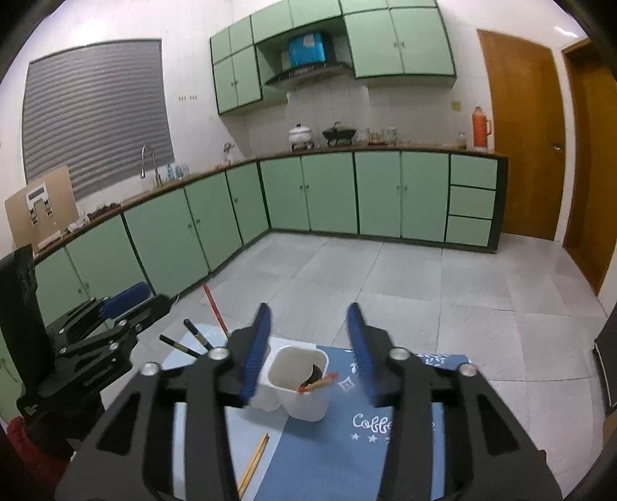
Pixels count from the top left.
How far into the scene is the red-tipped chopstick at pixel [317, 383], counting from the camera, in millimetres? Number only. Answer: 198
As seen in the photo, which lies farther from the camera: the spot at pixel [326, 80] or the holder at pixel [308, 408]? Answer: spot at pixel [326, 80]
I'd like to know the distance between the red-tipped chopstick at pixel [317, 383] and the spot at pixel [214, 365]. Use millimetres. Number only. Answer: 156
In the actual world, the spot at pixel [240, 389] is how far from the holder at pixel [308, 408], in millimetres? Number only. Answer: 275
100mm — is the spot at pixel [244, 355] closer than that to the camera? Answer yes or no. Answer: Yes
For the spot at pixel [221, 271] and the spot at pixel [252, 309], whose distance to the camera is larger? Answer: spot at pixel [221, 271]
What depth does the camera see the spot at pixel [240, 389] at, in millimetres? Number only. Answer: 66
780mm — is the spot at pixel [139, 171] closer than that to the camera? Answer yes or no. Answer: No
